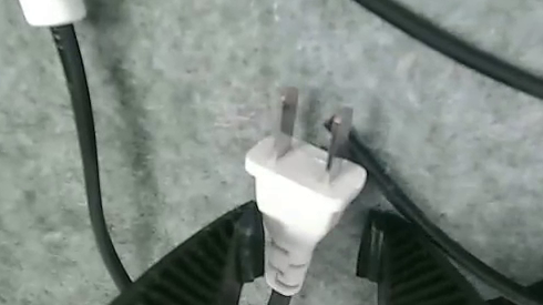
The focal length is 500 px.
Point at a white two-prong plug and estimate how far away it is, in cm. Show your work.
Position in the image: (306, 184)
Edge pixels: (246, 160), (340, 216)
Apparent span = sqrt((340 - 246)^2 + (216 - 160)^2) = 109 px
Physical span ≈ 2.4 cm
Depth = focal length * physical span / apparent span = 500 * 2.4 / 109 = 11.0 cm
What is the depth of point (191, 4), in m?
0.10
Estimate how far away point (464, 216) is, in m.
0.12
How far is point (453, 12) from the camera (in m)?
0.09
